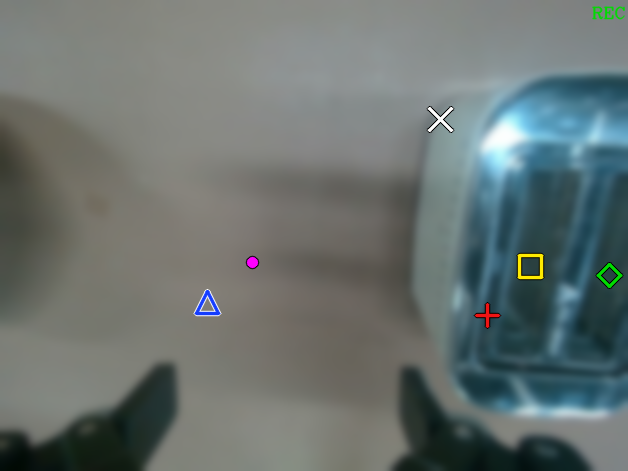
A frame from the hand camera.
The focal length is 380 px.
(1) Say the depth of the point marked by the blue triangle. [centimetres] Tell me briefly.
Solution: 48.9 cm, roughly.
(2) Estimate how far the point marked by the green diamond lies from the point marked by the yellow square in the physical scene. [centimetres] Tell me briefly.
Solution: Straight line: 5.9 cm.
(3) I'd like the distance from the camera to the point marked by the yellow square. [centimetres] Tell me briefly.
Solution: 29.1 cm, roughly.
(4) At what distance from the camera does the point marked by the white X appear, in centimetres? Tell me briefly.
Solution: I'd say 38.2 cm.
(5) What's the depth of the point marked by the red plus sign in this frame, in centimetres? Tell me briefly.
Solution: The depth is 27.7 cm.
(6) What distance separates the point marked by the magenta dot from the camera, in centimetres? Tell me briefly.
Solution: The point marked by the magenta dot sits about 47.1 cm away.
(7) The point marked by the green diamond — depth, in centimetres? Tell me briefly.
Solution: Around 28.8 cm.
